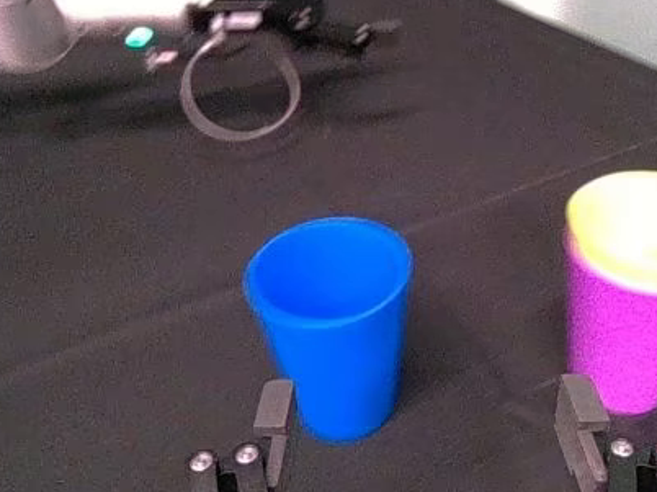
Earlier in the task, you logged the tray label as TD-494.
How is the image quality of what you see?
Grainy and slightly blurry

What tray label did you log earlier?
TD-494

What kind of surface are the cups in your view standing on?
A dark, cloth-like surface

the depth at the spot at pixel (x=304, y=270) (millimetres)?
289mm

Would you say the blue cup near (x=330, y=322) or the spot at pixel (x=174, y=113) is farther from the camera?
the spot at pixel (x=174, y=113)

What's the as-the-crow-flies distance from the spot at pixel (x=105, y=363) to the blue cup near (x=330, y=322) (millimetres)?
162mm

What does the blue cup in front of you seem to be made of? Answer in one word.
Plastic

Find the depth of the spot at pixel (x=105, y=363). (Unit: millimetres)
341mm

